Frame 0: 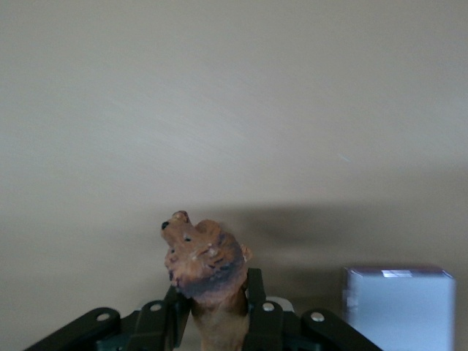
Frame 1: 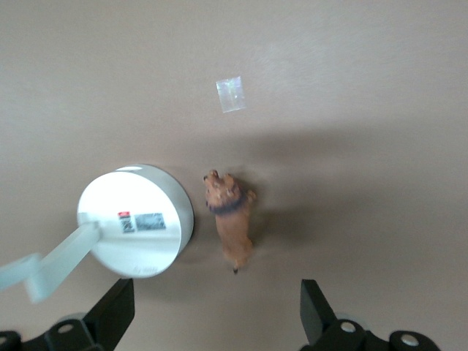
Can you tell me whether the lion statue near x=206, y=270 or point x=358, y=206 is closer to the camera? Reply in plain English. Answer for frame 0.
The nearer one is the lion statue near x=206, y=270.
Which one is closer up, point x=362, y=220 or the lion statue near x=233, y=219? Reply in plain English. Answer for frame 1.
The nearer one is the lion statue near x=233, y=219.
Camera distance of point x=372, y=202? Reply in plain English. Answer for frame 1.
27 centimetres, roughly.
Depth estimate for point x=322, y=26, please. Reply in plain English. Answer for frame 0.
Roughly 21 centimetres from the viewpoint.
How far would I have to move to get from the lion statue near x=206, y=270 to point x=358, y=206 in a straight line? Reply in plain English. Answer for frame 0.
It's about 15 centimetres.
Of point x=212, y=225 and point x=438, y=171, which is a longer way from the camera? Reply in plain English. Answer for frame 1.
I think point x=212, y=225.
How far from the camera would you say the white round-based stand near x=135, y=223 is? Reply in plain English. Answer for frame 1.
30 centimetres from the camera.
